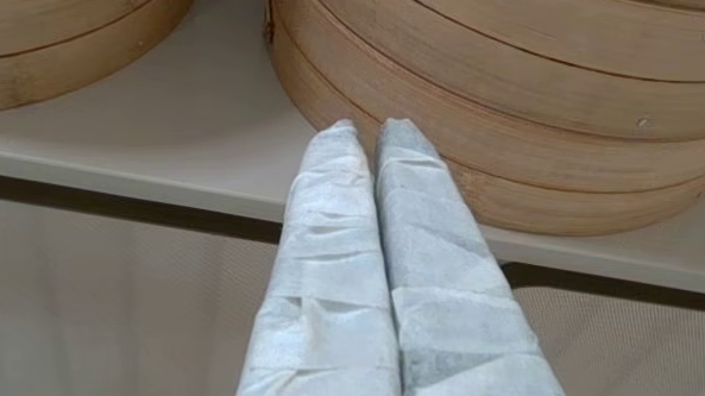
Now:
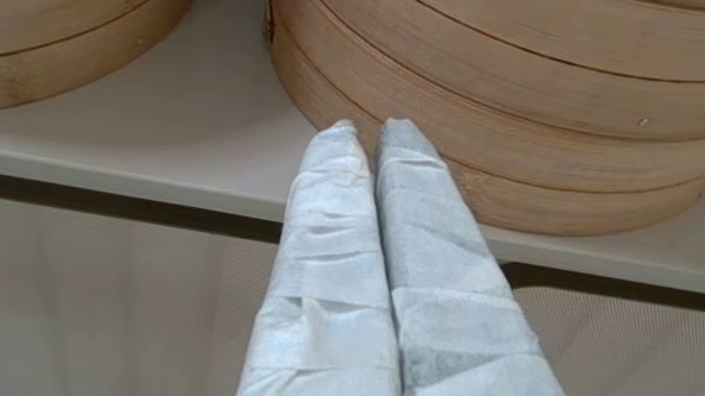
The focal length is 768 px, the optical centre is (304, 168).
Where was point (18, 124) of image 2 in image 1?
[19, 125]
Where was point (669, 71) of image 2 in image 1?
[668, 72]
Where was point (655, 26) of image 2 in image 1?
[654, 27]
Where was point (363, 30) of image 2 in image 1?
[362, 31]
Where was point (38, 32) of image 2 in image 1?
[39, 34]
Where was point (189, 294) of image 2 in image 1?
[189, 295]
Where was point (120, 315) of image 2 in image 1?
[121, 316]
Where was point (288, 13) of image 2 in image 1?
[288, 14]
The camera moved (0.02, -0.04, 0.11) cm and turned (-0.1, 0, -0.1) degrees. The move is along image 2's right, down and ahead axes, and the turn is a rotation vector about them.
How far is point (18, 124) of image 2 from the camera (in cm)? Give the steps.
Match in image 1: (19, 125)
Lens distortion: small
Corrected for the turn = (19, 125) rotated by (0.1, 0, 0.1) degrees = (19, 123)
Disparity in x = 19 − 18 = 1 px, too small to triangulate
Depth by eye ≈ 38.3 cm
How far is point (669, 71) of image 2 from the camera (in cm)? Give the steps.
Match in image 1: (668, 72)
Lens distortion: small
Corrected for the turn = (668, 72) rotated by (0.1, 0, 0.1) degrees = (668, 71)
Disparity in x = 668 − 669 = -1 px, too small to triangulate
Depth by eye ≈ 29.5 cm
